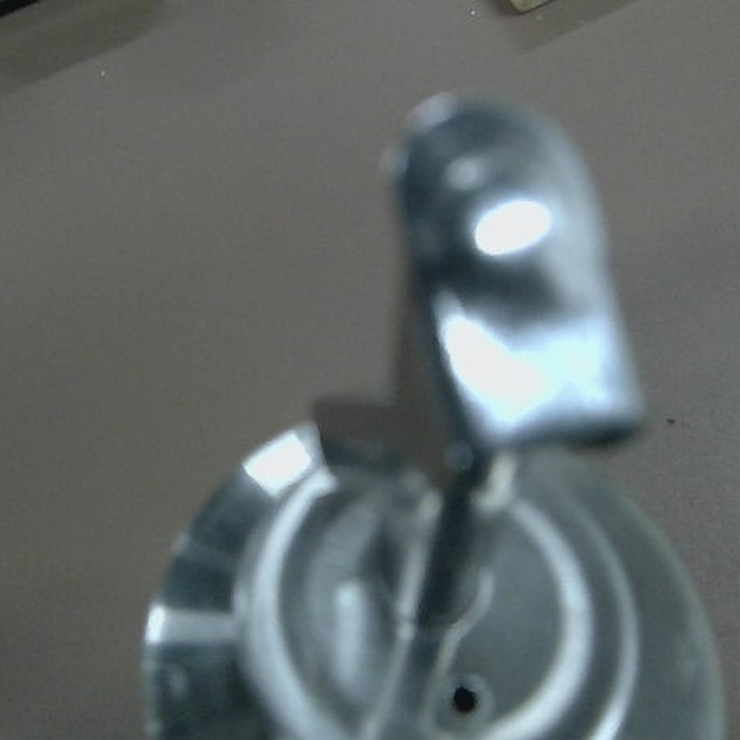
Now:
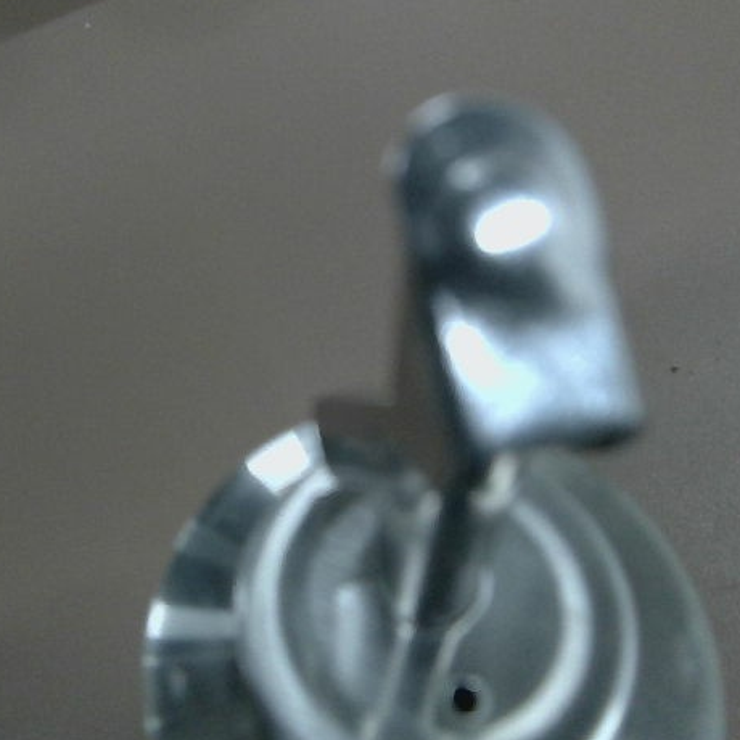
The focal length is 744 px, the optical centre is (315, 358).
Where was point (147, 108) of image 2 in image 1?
[163, 155]
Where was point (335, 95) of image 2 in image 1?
[346, 142]
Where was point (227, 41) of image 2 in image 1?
[240, 87]
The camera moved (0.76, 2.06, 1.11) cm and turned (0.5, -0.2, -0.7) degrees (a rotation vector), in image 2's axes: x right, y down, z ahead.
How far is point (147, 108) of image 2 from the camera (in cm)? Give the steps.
In image 1: (163, 155)
Lens distortion: small
With the camera's turn undone = (163, 155) rotated by (-0.5, 0.2, 0.7) degrees = (169, 160)
Parallax in y = 160 - 108 = 52 px
Pixels from centre = 160 - 358 = -198 px
Depth = (focal length * move down - pixels from centre * move ahead) / parallax = (744 * 2.06 - (-198) * 1.11) / 52 = (1532.64 - (-219.78)) / 52 = 1752.42 / 52 = 33.7 cm
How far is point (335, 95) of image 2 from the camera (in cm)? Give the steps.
In image 1: (346, 142)
Lens distortion: small
With the camera's turn undone = (346, 142) rotated by (-0.5, 0.2, 0.7) degrees = (351, 149)
Parallax in y = 149 - 95 = 54 px
Pixels from centre = 149 - 358 = -209 px
Depth = (focal length * move down - pixels from centre * move ahead) / parallax = (744 * 2.06 - (-209) * 1.11) / 54 = (1532.64 - (-231.99)) / 54 = 1764.63 / 54 = 32.7 cm
